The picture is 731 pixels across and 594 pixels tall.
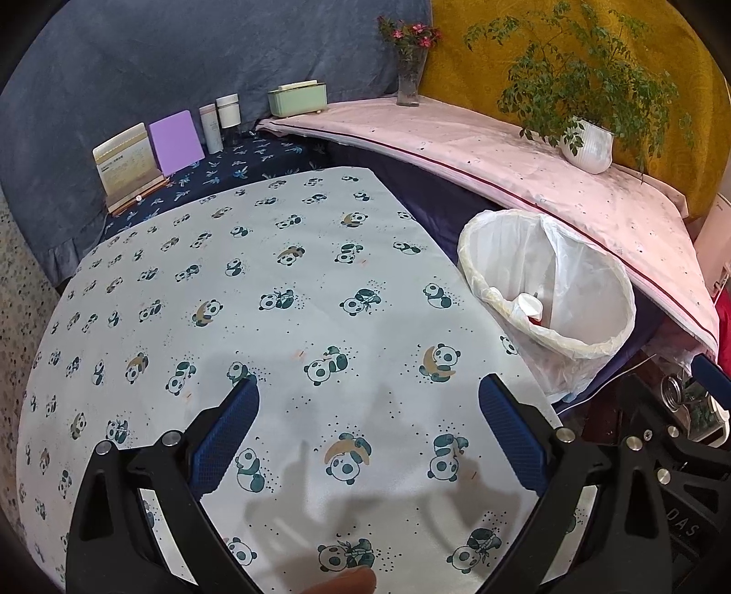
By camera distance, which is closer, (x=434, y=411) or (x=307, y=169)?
(x=434, y=411)

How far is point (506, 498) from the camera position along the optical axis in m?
0.136

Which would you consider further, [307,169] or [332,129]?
[307,169]

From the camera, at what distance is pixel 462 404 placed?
189 millimetres

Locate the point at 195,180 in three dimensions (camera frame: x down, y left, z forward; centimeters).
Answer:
(-32.3, 47.5, 62.8)

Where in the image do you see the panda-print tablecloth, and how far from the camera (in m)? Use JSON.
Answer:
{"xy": [274, 293], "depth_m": 0.274}

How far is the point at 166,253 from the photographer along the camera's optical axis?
0.342 meters

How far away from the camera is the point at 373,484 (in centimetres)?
15.4

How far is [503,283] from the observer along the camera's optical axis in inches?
17.39

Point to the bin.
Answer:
(608,338)

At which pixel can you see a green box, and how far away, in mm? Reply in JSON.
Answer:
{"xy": [297, 98], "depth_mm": 761}

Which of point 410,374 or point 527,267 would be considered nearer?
point 410,374

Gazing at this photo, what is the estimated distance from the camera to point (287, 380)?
0.688 ft

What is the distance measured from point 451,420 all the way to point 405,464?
0.046 m

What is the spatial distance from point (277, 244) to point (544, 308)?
0.420 metres

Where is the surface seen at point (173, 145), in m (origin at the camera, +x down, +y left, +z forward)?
(-0.515, 0.661, 0.689)

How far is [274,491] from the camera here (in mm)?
148

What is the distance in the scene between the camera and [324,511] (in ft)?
0.460

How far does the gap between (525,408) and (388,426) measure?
123mm

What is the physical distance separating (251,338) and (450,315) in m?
0.181
